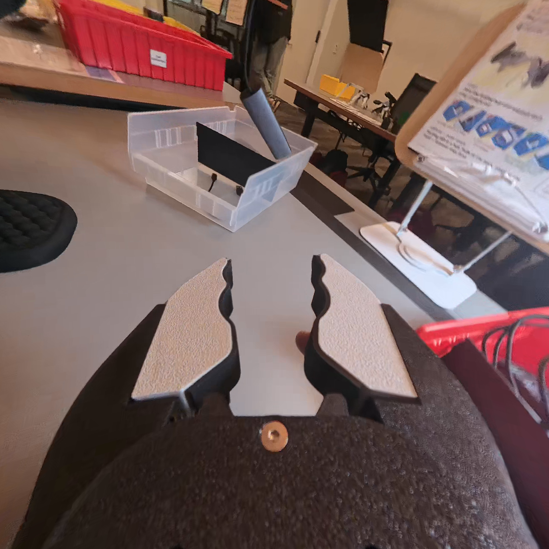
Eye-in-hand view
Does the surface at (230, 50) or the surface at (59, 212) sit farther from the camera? surface at (230, 50)
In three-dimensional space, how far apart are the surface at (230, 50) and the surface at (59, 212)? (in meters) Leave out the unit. 4.04
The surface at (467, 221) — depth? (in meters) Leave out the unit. 2.91
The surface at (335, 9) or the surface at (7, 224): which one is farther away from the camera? surface at (335, 9)
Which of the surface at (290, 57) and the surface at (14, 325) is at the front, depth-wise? surface at (14, 325)
